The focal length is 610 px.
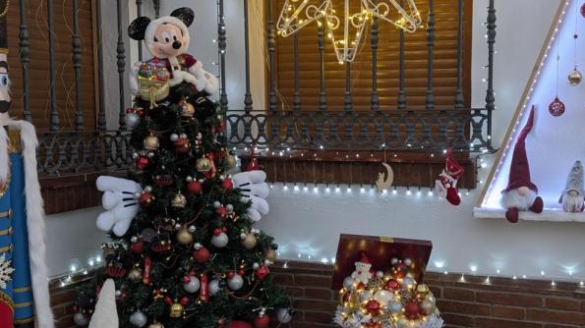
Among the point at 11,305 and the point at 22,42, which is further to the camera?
the point at 22,42

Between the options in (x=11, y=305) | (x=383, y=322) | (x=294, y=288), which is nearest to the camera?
(x=11, y=305)

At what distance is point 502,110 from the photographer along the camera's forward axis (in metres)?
3.03

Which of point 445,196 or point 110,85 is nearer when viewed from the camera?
point 445,196

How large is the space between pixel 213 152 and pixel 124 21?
1.24 meters

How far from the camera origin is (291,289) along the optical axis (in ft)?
11.4

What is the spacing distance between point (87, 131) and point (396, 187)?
1.68 metres

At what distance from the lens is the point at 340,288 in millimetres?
3003

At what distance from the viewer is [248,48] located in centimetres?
358

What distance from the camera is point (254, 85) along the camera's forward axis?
367cm

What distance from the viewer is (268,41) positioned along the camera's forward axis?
3534 mm

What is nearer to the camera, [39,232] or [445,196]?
[39,232]

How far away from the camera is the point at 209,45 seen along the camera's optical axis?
3720 mm

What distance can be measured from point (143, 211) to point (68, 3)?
150 cm

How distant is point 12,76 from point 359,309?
2200 millimetres

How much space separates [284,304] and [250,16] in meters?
1.67

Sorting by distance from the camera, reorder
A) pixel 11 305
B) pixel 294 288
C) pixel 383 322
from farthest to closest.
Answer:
pixel 294 288 → pixel 383 322 → pixel 11 305

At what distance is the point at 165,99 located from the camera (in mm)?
2889

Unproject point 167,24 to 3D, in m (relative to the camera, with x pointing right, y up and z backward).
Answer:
(-0.56, 0.63, -2.87)

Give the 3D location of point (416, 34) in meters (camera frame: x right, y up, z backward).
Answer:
(0.69, 0.72, -3.36)

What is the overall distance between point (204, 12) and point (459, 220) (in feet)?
6.30

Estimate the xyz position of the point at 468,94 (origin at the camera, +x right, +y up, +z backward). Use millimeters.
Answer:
(949, 374, -3223)

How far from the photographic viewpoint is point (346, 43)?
3.30m
